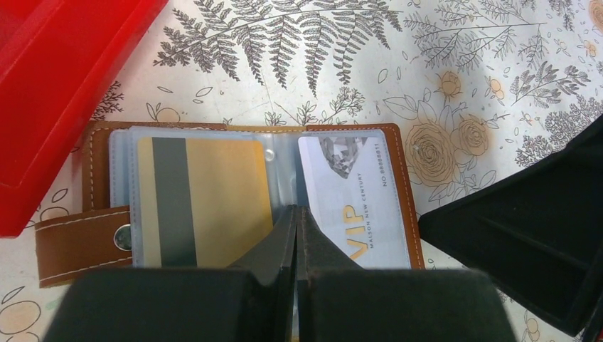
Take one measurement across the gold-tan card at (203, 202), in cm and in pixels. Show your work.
Real span ≈ 5.2 cm
Edges: (140, 202), (269, 202)
Span in the image = 269 - 140 = 129 px
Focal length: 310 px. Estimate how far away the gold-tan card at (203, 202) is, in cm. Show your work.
Depth = focal length * real span / span in the image = 310 * 5.2 / 129 = 12.5 cm
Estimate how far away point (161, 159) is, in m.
0.120
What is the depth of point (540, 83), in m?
0.246
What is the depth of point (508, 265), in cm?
13.0
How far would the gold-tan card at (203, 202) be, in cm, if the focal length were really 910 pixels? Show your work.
Depth = focal length * real span / span in the image = 910 * 5.2 / 129 = 36.7 cm
